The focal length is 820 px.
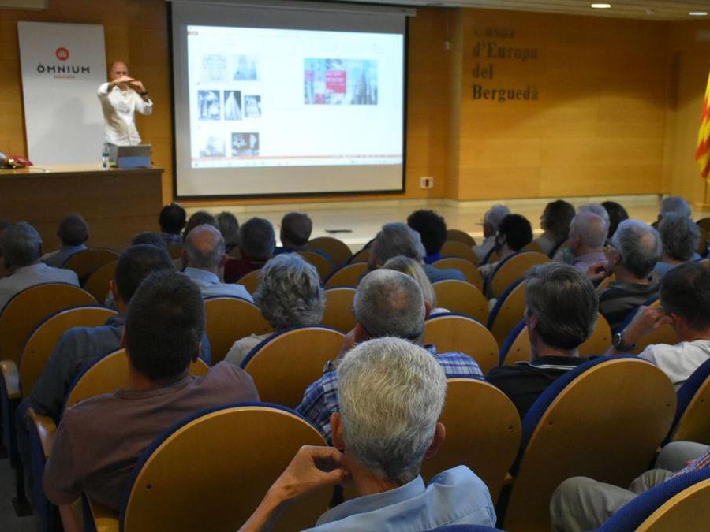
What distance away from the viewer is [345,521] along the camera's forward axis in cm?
128

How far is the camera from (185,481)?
5.49 feet

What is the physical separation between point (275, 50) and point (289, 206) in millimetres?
2006

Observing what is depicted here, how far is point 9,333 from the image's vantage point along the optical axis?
3476 mm

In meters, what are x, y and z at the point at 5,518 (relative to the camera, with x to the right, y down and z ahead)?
(-1.36, 0.98, 3.16)

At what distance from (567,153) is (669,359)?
1022 centimetres

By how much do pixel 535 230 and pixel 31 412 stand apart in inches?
314

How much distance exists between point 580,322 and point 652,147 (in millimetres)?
11523

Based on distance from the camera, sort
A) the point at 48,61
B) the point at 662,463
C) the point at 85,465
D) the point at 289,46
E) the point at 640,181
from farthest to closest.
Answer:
the point at 640,181, the point at 289,46, the point at 48,61, the point at 662,463, the point at 85,465

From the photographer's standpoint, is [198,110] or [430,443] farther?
[198,110]

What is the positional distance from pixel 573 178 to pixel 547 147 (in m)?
0.67

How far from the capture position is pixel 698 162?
12.3 m

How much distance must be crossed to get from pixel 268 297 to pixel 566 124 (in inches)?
403

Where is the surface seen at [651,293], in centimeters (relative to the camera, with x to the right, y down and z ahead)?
(127, 12, 355)

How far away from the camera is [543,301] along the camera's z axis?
7.77 feet

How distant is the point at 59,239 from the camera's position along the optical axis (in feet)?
21.5

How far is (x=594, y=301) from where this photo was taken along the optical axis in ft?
7.83

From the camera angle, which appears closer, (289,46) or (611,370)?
(611,370)

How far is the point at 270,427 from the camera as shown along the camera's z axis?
67.2 inches

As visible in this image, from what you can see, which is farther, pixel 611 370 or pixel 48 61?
pixel 48 61

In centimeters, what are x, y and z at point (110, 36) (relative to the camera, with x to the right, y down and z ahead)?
(-275, -258, 919)

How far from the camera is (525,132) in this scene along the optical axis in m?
12.0

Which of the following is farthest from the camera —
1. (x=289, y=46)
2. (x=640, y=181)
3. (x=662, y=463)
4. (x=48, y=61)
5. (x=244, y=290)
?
(x=640, y=181)
